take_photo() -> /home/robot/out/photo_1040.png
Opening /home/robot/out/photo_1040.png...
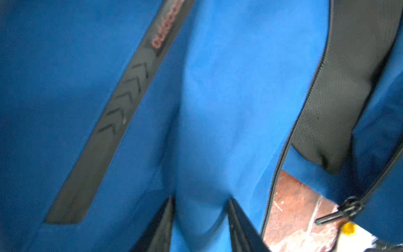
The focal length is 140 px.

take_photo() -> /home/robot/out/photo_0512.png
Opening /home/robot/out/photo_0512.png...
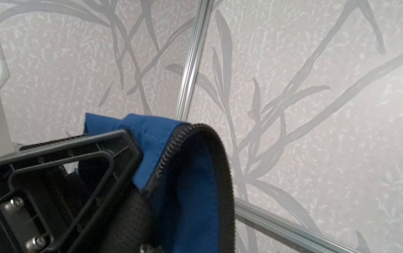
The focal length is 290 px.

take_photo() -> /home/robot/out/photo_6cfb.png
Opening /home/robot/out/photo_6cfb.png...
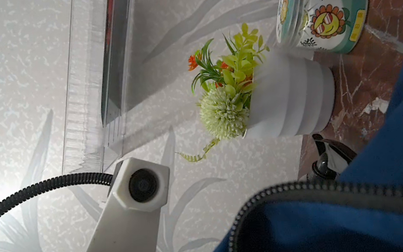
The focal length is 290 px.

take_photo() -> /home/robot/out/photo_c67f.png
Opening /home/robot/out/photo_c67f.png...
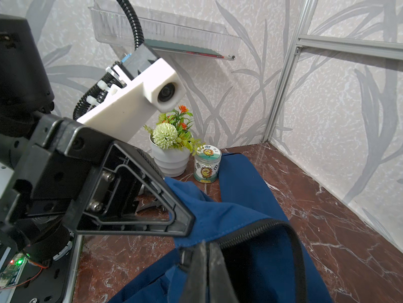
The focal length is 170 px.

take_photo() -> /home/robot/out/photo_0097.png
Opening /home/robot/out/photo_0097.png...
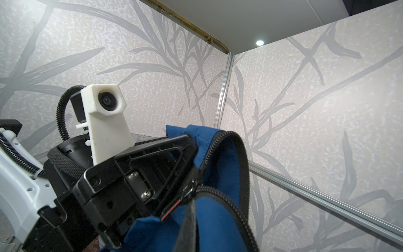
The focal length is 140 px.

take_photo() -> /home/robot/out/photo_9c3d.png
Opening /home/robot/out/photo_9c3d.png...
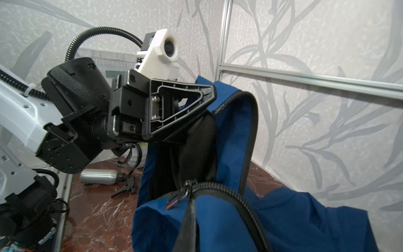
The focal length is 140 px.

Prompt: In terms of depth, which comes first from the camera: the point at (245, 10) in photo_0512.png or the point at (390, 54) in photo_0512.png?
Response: The point at (390, 54) in photo_0512.png.

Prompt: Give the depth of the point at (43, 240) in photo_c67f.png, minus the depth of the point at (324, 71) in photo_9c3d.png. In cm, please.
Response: -16.8 cm.

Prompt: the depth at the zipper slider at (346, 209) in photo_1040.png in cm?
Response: About 11.8 cm.

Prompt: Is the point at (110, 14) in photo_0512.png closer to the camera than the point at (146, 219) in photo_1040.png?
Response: No.

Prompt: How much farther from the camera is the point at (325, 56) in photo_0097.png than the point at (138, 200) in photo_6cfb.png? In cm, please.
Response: 29.9 cm.

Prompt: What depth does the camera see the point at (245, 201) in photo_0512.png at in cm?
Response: About 72.5 cm.

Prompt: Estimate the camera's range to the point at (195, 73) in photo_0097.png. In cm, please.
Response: About 79.0 cm.

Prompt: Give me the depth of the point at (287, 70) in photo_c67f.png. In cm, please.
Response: About 67.6 cm.

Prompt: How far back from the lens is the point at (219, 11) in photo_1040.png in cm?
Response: About 6.8 cm.

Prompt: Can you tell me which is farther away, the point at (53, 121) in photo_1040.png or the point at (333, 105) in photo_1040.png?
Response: The point at (333, 105) in photo_1040.png.

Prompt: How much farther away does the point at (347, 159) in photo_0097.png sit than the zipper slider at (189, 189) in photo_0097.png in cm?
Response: About 32.5 cm.

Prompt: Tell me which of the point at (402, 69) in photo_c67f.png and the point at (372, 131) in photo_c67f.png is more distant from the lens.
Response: The point at (372, 131) in photo_c67f.png.

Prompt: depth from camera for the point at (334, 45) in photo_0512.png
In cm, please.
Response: About 66.2 cm.

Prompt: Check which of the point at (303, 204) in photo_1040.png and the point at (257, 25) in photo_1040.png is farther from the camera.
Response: The point at (303, 204) in photo_1040.png.

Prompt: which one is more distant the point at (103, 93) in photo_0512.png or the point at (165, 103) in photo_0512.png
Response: The point at (165, 103) in photo_0512.png.

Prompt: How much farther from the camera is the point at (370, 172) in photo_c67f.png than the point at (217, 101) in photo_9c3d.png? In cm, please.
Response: 34.5 cm.

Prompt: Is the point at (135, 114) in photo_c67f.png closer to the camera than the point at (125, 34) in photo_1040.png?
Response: No.

